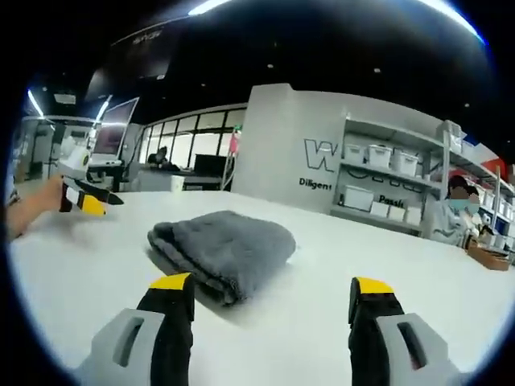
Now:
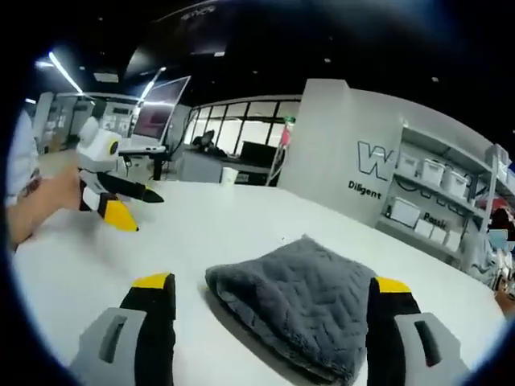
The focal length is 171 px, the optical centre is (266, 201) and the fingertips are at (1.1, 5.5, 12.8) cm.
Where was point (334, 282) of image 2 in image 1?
[237, 230]
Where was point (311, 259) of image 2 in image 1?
[223, 219]
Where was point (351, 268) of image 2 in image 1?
[257, 224]
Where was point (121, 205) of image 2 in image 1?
[95, 198]
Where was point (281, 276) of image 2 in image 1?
[197, 228]
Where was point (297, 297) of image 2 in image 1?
[206, 239]
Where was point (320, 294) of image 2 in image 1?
[224, 237]
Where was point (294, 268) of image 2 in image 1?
[208, 223]
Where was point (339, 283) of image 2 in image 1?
[240, 231]
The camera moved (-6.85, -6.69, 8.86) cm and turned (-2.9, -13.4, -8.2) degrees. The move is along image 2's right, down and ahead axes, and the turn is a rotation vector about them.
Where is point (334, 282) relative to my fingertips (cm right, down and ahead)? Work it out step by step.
Same point in image 1: (237, 230)
Lens distortion: too large to triangulate
Depth by eye ≈ 17.3 cm
Right of the camera ≈ 8.0 cm
Down from the camera ≈ 9.6 cm
Offset = (right, down, depth) - fingertips = (8.0, 9.6, 17.3) - (1.1, 5.5, 12.8) = (6.9, 4.1, 4.5) cm
Between the fingers? no
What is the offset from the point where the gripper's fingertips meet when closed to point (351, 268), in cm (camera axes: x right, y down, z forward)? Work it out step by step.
Same point in image 1: (257, 224)
Lens distortion: too large to triangulate
Depth by eye ≈ 19.9 cm
Right of the camera ≈ 11.6 cm
Down from the camera ≈ 9.3 cm
Offset = (right, down, depth) - fingertips = (11.6, 9.3, 19.9) - (1.1, 5.5, 12.8) = (10.5, 3.8, 7.1) cm
Between the fingers? no
